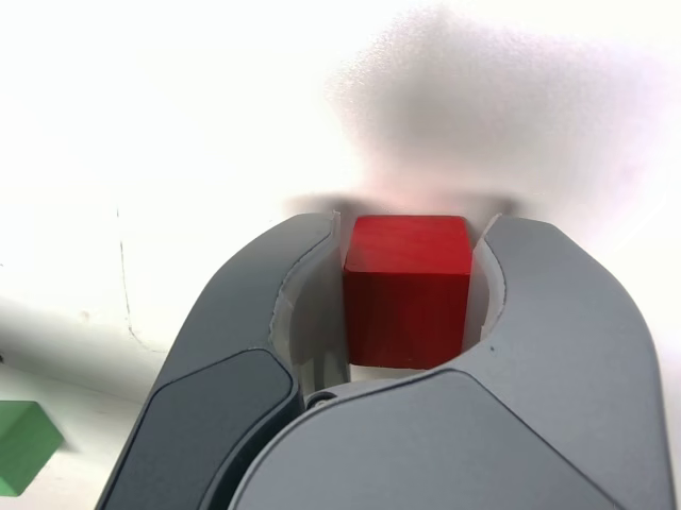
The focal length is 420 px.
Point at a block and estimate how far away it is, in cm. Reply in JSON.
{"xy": [408, 262], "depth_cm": 12.4}
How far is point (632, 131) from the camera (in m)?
0.132
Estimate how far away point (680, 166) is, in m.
0.136
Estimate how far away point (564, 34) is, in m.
0.121
